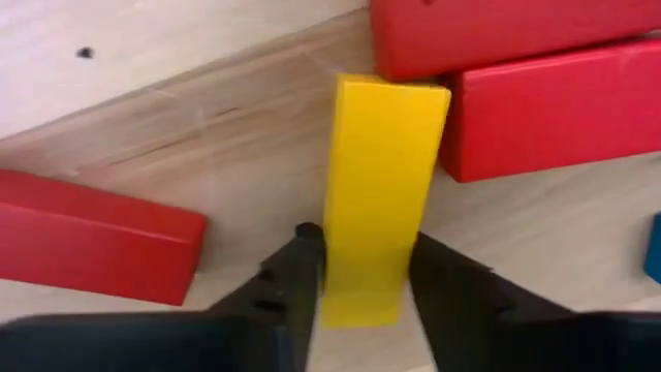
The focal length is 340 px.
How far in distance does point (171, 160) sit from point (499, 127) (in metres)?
0.07

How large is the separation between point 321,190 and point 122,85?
0.05 metres

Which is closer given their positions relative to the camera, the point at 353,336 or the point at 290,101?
the point at 290,101

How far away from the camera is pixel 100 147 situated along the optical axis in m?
0.08

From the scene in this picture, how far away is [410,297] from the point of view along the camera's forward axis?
10.6 centimetres

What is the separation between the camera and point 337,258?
0.09 meters

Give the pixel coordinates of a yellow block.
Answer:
(374, 196)

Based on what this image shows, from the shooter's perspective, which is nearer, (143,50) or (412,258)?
(143,50)

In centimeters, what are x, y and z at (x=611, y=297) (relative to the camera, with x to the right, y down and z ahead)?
(9.8, 3.8, 11.7)

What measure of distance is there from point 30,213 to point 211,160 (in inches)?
1.48

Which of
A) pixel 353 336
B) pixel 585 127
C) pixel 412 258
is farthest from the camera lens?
pixel 353 336

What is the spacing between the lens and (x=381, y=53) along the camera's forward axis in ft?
0.20

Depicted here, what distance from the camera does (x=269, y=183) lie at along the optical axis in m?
0.09

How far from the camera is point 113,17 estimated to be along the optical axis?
0.221 feet

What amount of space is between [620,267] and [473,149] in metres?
0.08

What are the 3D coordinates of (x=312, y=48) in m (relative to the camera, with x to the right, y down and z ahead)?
(-0.004, -0.030, 0.069)

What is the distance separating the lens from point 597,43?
6.2 centimetres

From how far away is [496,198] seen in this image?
96 mm
